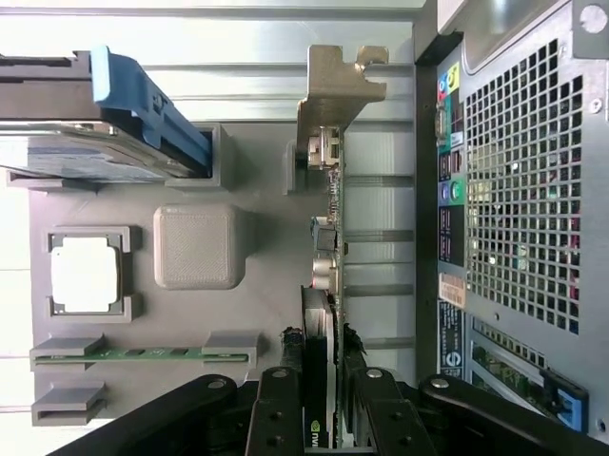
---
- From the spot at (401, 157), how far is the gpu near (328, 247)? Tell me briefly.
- Best guess: 15.0 cm.
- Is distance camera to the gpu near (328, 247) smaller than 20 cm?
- Yes
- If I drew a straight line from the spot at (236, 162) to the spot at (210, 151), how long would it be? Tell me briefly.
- 3.9 cm
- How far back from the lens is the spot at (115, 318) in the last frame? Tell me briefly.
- 24.8 cm, roughly.
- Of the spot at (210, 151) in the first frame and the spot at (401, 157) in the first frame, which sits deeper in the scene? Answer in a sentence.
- The spot at (401, 157) in the first frame, it's more distant.
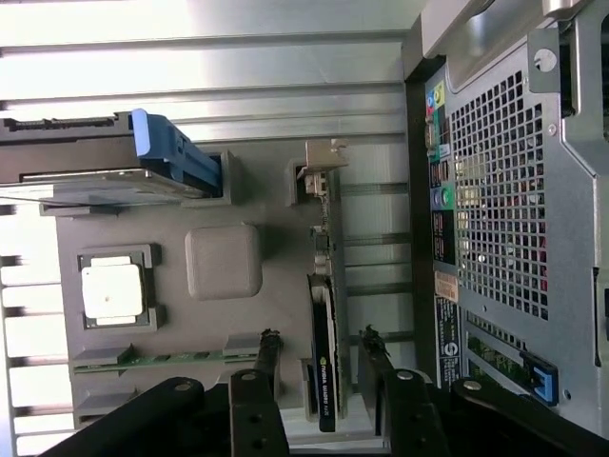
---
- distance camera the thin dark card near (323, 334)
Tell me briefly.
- Depth: 21.6 cm.
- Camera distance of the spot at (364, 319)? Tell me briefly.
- 29.9 cm, roughly.
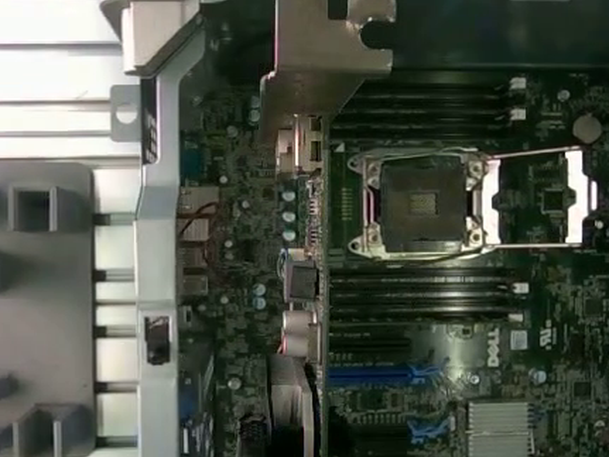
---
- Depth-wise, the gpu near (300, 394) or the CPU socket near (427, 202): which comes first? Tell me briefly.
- Looks like the gpu.
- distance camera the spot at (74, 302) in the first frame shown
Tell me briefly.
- 24.4 cm, roughly.
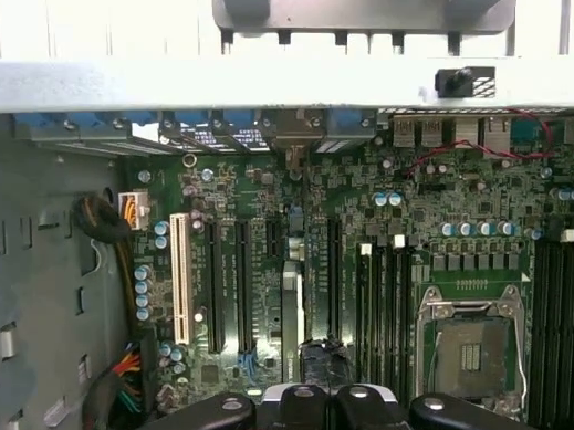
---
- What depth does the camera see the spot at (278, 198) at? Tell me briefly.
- I'd say 29.2 cm.
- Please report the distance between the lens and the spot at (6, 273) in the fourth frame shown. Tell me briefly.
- Depth: 17.9 cm.
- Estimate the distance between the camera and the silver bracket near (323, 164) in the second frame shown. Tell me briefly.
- Estimated at 16.7 cm.
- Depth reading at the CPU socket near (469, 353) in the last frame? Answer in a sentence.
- The CPU socket near (469, 353) in the last frame sits about 29.7 cm away.
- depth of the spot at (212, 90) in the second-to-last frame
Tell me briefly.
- Roughly 37.7 cm.
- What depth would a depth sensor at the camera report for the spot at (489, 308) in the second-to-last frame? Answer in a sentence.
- The spot at (489, 308) in the second-to-last frame sits about 38.4 cm away.
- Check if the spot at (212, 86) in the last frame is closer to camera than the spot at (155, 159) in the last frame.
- Yes
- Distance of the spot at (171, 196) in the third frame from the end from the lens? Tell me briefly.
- Roughly 23.2 cm.
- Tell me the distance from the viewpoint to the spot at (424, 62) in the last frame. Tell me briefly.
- That's 13.9 cm.
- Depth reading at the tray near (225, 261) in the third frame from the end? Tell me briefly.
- About 14.8 cm from the camera.
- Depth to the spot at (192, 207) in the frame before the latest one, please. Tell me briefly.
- 34.4 cm.
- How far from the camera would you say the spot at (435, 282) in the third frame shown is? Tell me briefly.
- Looks like 38.3 cm.
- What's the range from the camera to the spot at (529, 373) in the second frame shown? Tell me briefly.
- Its depth is about 16.7 cm.
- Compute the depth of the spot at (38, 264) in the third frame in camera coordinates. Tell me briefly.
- It's roughly 37.5 cm from the lens.
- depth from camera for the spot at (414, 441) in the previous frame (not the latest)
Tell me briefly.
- 37.3 cm.
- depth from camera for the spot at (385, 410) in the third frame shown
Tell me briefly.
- It's roughly 37.8 cm from the lens.
